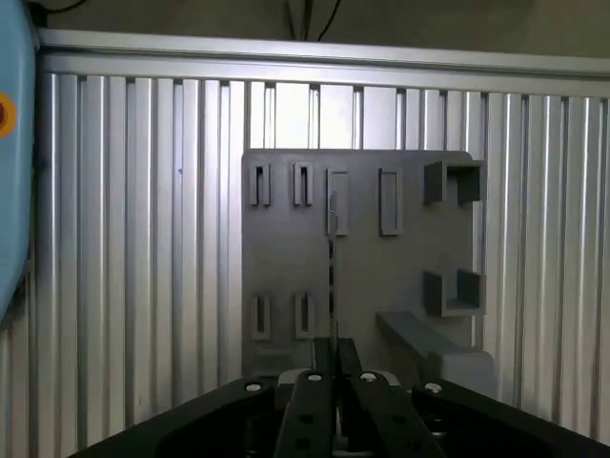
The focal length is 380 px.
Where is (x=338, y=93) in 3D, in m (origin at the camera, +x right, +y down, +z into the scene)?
(0.031, -0.126, 0.336)

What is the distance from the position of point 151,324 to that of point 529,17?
147.3 cm

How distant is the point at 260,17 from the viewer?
1161 mm

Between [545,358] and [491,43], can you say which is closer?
[545,358]

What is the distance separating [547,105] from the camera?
1.160ft

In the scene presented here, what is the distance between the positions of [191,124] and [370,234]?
0.603 ft

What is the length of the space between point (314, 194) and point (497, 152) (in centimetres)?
17.9

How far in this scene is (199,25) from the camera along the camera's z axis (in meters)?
1.15

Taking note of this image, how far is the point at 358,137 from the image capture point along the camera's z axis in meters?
0.34

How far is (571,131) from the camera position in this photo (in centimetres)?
35.6

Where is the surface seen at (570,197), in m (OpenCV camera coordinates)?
(0.256, -0.034, 0.357)

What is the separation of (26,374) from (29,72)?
0.25 m

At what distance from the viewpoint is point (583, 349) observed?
36.0 cm

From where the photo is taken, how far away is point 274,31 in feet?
3.81

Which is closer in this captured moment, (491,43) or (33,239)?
(33,239)

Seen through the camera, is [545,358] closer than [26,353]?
No

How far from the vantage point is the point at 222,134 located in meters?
0.33

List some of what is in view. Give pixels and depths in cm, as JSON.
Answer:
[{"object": "fixture", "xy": [286, 276], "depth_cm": 32.6}]
